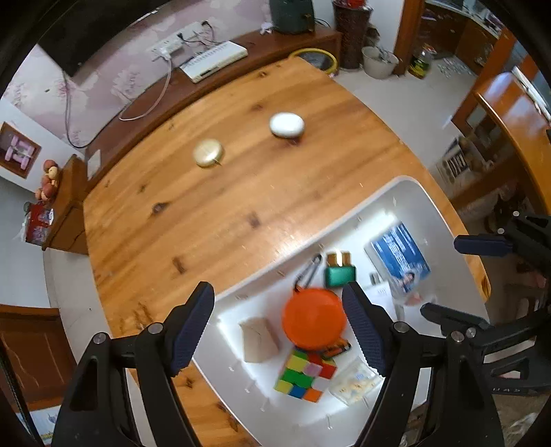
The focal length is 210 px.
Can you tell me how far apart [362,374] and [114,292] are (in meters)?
0.43

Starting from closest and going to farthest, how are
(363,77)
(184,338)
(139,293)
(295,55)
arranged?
(184,338) → (139,293) → (295,55) → (363,77)

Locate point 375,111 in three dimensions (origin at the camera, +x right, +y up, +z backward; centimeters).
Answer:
(59.2, 71.0, -102.7)

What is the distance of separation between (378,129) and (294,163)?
6.49 inches

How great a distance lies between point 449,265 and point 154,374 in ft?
0.95

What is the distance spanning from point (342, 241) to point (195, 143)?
0.994ft

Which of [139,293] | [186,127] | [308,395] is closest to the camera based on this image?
[308,395]

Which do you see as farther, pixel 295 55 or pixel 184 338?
pixel 295 55

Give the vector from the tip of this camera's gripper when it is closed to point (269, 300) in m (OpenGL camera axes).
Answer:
(-0.009, -0.057, -0.135)

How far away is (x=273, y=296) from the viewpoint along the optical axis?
26.6 cm

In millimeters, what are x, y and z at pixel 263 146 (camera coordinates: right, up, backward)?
(-21, 135, -323)

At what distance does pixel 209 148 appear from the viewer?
31.7 centimetres

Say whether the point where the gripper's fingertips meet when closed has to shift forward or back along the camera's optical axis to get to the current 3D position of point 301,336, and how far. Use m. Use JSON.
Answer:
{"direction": "forward", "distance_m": 0.082}

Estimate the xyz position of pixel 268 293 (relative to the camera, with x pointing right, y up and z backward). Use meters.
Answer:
(-0.010, -0.083, -0.268)

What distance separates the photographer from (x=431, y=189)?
269mm

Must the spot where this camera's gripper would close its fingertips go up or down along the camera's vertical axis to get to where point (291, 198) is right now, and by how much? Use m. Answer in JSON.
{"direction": "up", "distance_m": 0.080}

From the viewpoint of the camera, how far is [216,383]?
0.585 feet

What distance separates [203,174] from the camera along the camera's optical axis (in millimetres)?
326

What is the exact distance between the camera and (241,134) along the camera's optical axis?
33.5 cm

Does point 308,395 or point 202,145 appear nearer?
point 308,395

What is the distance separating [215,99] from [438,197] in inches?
18.12

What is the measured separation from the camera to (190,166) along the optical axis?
335 mm

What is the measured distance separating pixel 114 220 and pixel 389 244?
0.48 m

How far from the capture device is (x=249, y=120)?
340 mm

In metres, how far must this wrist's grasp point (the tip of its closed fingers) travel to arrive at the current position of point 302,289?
0.13

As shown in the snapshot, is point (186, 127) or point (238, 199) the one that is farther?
point (186, 127)

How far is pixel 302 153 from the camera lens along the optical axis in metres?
0.31
